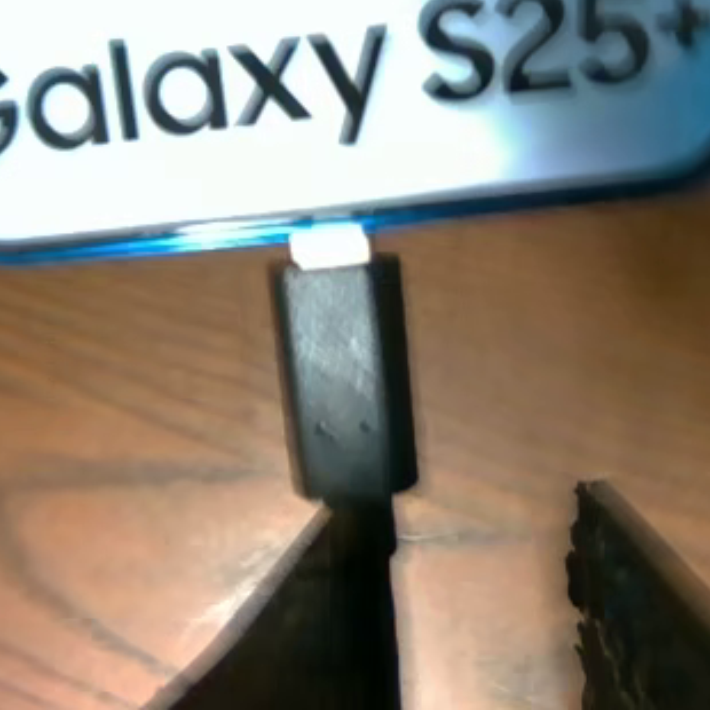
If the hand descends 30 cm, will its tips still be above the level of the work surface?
nope
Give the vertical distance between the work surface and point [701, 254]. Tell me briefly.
Its height is 0.0 cm.
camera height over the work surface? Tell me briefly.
The camera is at 24.5 cm.
